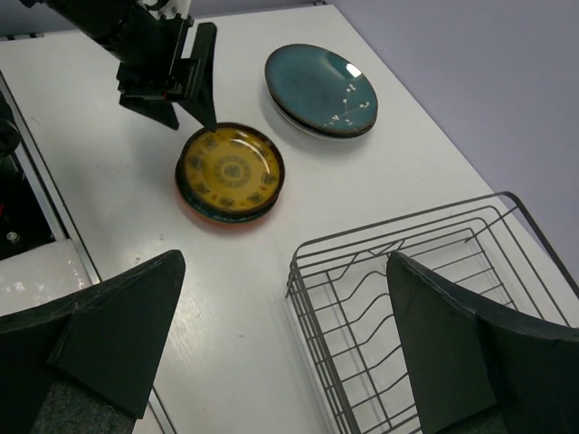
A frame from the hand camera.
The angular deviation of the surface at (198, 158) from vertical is 69 deg.
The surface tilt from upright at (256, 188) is 83 deg.
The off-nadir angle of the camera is 33 deg.
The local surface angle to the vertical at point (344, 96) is 82 deg.
